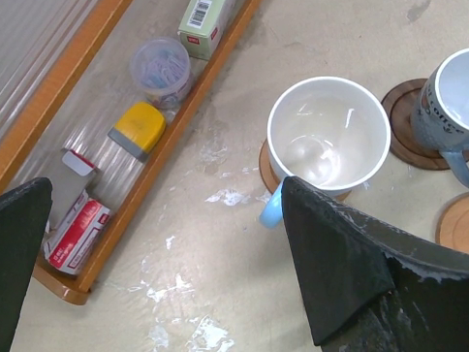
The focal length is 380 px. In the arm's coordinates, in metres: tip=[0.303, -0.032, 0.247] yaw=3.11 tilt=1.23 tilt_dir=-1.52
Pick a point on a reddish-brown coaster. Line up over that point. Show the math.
Reddish-brown coaster: pixel (464, 225)
Going straight down, the gripper lands at: (228, 239)
Offset right in the image ~ 0.201 m
Offset up in the image ~ 0.005 m
Image right, in the arm's axes = (cos(yaw), sin(yaw)) = (cos(3.11), sin(3.11)) = (-1.000, 0.032)
Image up, in the arm's axes = (-sin(yaw), cos(yaw)) = (-0.032, -1.000)
Move = offset right * image right + offset up * image up = 0.201 * (-1.000, 0.032) + 0.005 * (-0.032, -1.000) = (-0.201, 0.001) m
Goal = tip + move = (0.303, -0.032) + (-0.201, 0.001) = (0.102, -0.031) m
Length of the move = sqrt((-0.201)**2 + 0.001**2) = 0.201 m
Already lined up (within 0.02 m)? 0.201 >= 0.02, so no
